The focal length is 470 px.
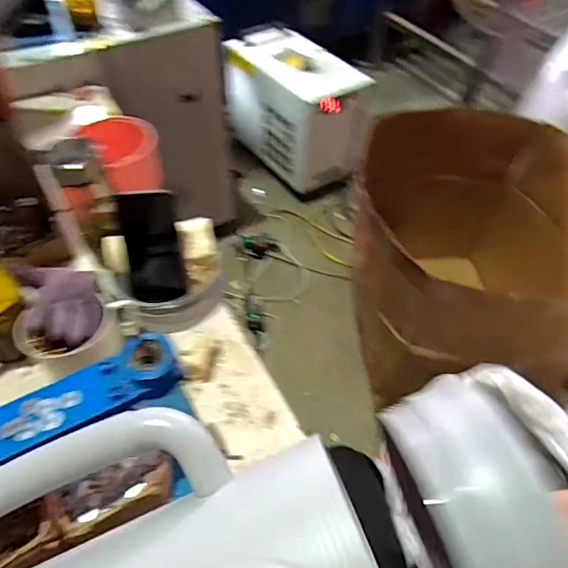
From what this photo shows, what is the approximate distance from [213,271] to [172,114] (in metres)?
0.92

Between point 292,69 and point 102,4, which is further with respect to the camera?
point 292,69

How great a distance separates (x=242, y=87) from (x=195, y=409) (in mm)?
1472

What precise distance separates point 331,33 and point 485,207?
1359 mm

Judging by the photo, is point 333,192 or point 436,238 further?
point 333,192

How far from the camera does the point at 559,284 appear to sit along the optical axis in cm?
131.2

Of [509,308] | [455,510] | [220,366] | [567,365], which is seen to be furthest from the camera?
[567,365]

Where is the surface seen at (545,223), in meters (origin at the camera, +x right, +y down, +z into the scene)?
(0.732, -0.170, 1.302)

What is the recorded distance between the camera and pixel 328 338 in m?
1.53

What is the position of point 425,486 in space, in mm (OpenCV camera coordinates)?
(80, 114, 262)

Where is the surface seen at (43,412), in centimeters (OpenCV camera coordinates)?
(-20.4, 10.9, 39.4)

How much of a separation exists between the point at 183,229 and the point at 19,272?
215 millimetres

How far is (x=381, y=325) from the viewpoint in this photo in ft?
3.62

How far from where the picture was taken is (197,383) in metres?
0.60

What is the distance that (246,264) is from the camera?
1602mm

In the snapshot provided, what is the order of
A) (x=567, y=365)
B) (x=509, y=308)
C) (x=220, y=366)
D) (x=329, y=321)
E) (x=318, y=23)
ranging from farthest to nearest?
1. (x=318, y=23)
2. (x=329, y=321)
3. (x=567, y=365)
4. (x=509, y=308)
5. (x=220, y=366)

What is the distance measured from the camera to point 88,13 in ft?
3.52

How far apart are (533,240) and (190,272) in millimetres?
1119

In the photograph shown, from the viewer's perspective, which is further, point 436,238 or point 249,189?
point 249,189

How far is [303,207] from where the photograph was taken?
6.046ft

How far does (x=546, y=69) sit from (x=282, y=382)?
1.48 metres

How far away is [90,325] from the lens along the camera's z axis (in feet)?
1.91

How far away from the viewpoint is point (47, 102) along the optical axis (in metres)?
0.99
